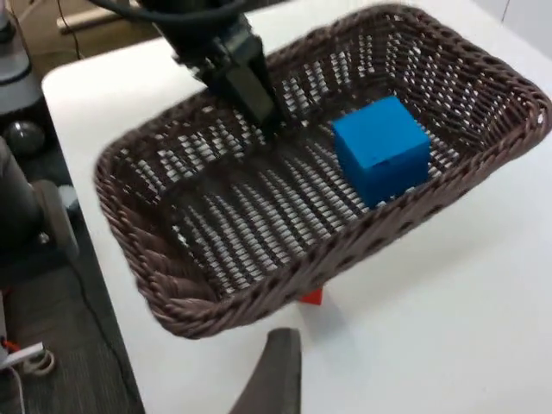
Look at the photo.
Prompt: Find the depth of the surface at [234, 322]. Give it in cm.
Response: 33.5 cm.

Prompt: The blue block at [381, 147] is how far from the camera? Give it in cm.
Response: 40.6 cm.

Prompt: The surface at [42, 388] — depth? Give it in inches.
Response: 52.6 in.

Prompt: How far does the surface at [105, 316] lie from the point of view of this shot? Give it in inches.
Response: 57.2 in.

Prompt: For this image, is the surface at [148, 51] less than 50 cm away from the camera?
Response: No.

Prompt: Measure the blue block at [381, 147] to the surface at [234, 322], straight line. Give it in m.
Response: 0.177 m.

